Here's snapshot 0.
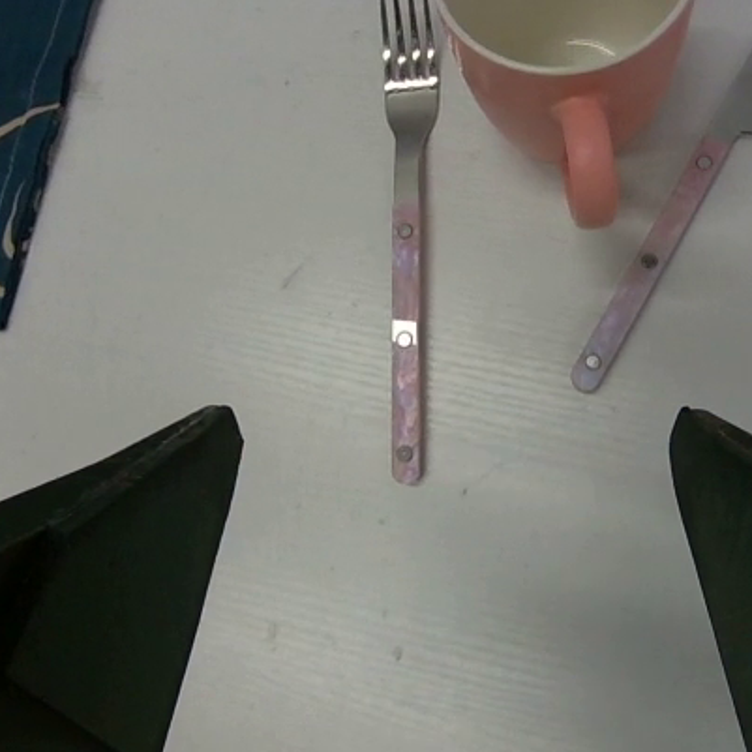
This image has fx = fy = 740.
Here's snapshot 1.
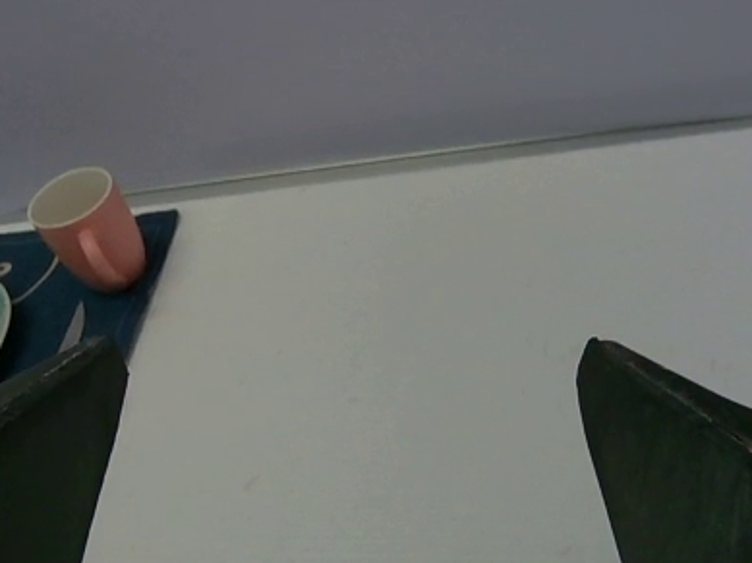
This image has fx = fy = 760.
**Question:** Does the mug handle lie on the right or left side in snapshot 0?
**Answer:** Right

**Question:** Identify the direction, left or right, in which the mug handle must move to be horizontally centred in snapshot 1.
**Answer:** Right

